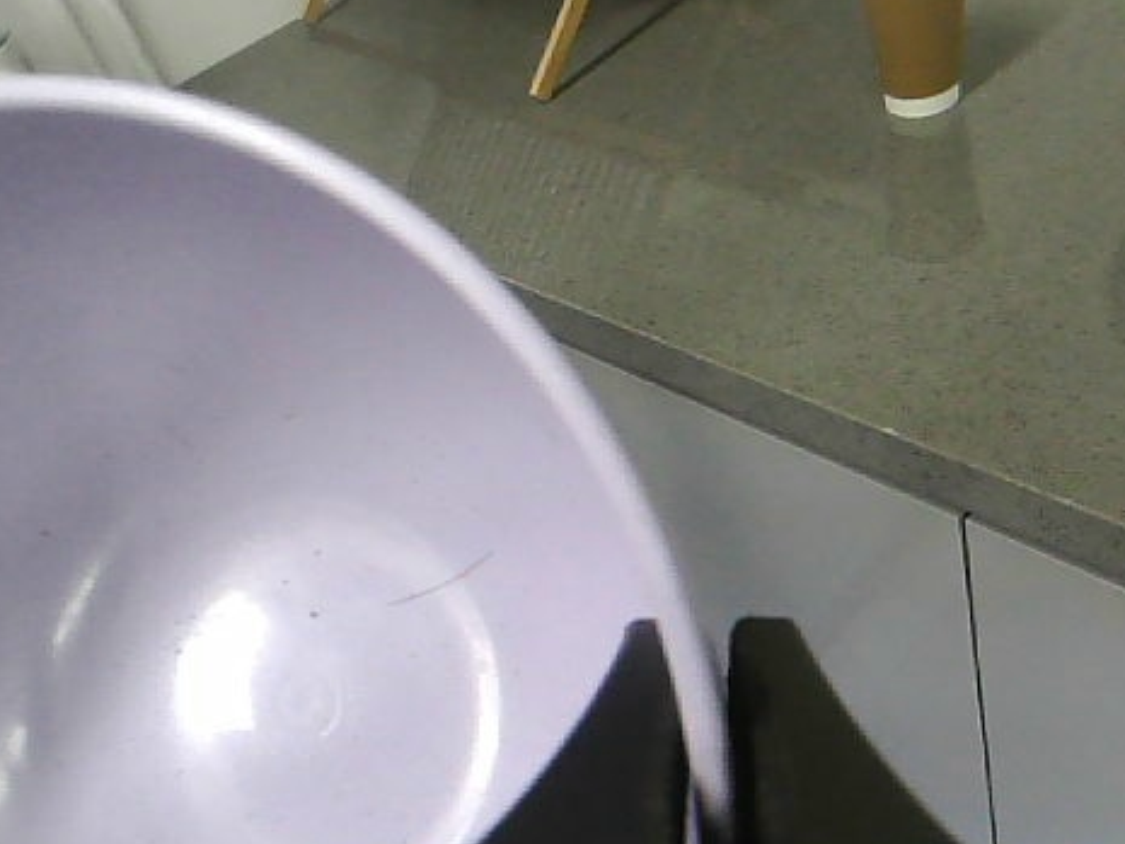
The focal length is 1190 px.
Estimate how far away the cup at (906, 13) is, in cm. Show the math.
True size ~ 6.9 cm
Endpoints: (867, 13), (961, 13)
Size in pixels = 961 - 867 = 94 px
Distance = focal length * true size / size in pixels = 1190 * 6.9 / 94 = 87.4 cm
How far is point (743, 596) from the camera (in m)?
0.96
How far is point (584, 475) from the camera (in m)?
0.14
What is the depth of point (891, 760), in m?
0.97
